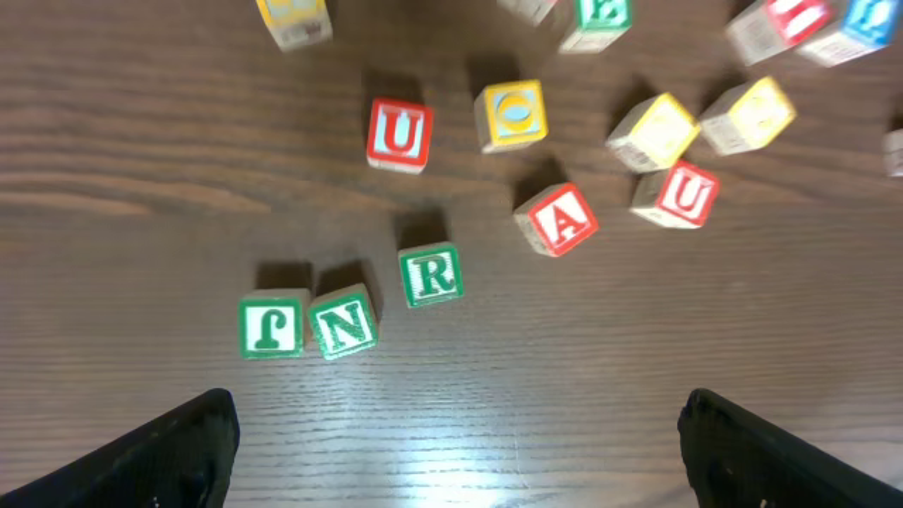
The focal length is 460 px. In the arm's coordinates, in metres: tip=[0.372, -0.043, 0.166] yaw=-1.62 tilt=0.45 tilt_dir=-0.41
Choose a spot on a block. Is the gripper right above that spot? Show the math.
Block: at (556, 219)
Spot straight below the gripper: (403, 301)
Offset right in the picture ≈ 0.079 m
Offset up in the picture ≈ 0.047 m
Picture right, in the arm's axes = (cos(yaw), sin(yaw)) = (cos(-1.62), sin(-1.62)) = (-0.049, -0.999)
Picture up, in the arm's axes = (-sin(yaw), cos(yaw)) = (0.999, -0.049)
Move = offset right * picture right + offset up * picture up = 0.079 * (-0.049, -0.999) + 0.047 * (0.999, -0.049) = (0.043, -0.081) m
Target = tip + move = (0.372, -0.043) + (0.043, -0.081) = (0.415, -0.124) m
Length of the move = sqrt(0.043^2 + (-0.081)^2) = 0.092 m
Lined up (within 0.02 m)? 0.092 >= 0.02, so no
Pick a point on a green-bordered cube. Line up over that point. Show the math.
Green-bordered cube: at (431, 263)
Spot straight below the gripper: (403, 301)
Offset right in the picture ≈ 0.012 m
Offset up in the picture ≈ 0.024 m
Picture right, in the arm's axes = (cos(yaw), sin(yaw)) = (cos(-1.62), sin(-1.62)) = (-0.049, -0.999)
Picture up, in the arm's axes = (-sin(yaw), cos(yaw)) = (0.999, -0.049)
Move = offset right * picture right + offset up * picture up = 0.012 * (-0.049, -0.999) + 0.024 * (0.999, -0.049) = (0.023, -0.013) m
Target = tip + move = (0.372, -0.043) + (0.023, -0.013) = (0.395, -0.056) m
Length of the move = sqrt(0.023^2 + (-0.013)^2) = 0.026 m
Lined up before moving (within 0.02 m)? 0.026 >= 0.02, so no
